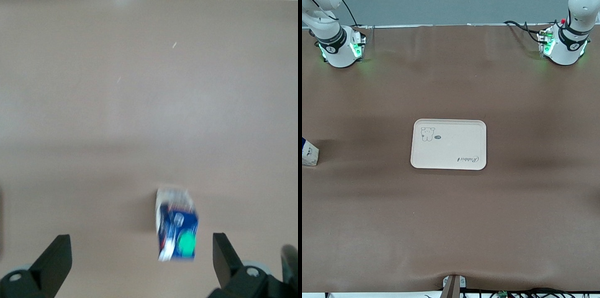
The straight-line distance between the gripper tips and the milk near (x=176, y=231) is 27 cm.
